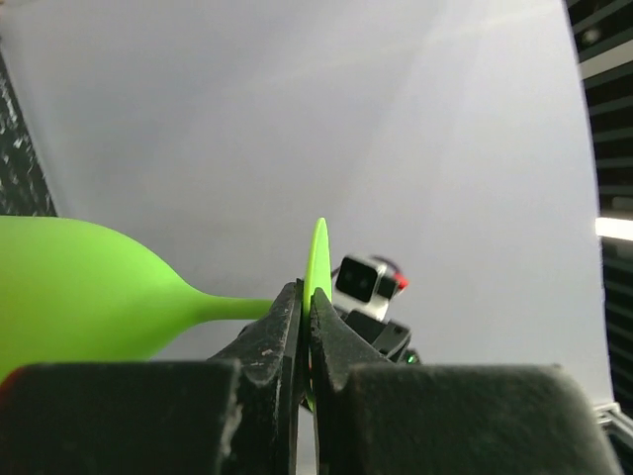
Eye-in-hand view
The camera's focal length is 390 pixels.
Q1. Which is nearer to us in this shot, the spot at (208, 277) or the bowl near (69, 287)?
A1. Should be the bowl near (69, 287).

Q2. Tell me the distance from the viewpoint to the spot at (88, 206). I need it in millimetres.
A2. 725mm from the camera.

Q3. How far is the spot at (55, 192) from the bowl near (69, 287)? I need it in millimetres.
A3. Best guess: 678mm.

